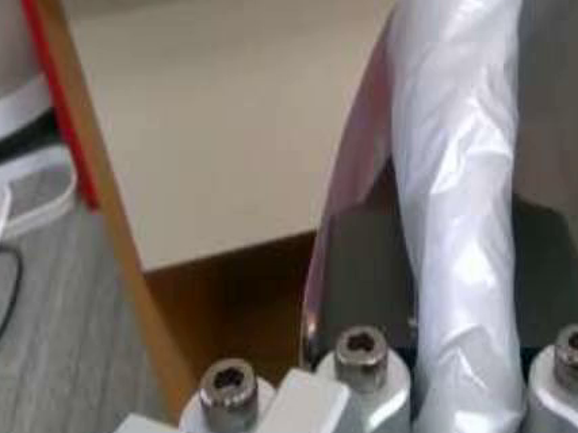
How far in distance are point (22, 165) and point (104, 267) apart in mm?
256

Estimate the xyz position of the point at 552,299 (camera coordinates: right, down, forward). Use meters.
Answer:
(0.041, 0.010, 0.098)

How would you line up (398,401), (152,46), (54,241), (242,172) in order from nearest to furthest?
(398,401)
(152,46)
(242,172)
(54,241)

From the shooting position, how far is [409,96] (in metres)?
0.105

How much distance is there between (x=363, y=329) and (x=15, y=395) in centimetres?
78.2

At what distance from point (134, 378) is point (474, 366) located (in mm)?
729

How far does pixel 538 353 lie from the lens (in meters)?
0.091

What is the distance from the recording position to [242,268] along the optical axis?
0.757 m

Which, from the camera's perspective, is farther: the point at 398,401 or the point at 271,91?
the point at 271,91

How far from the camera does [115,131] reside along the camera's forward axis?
0.389m

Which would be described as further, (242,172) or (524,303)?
(242,172)

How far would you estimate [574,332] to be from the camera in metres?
0.087

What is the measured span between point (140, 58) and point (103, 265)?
0.583m

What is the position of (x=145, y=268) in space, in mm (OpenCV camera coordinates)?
(-90, 25, 439)

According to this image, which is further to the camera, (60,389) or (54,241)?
(54,241)

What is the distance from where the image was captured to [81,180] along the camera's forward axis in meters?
0.988

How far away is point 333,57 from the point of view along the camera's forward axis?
376 millimetres

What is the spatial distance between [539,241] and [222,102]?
0.958 feet

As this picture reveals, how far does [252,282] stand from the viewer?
2.427 feet

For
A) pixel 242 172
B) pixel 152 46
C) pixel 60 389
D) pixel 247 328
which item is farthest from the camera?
pixel 60 389

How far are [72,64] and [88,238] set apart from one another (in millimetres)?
620

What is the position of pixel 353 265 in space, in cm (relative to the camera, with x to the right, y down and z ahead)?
(1.1, 0.6, 11.1)

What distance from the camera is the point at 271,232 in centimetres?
43.5
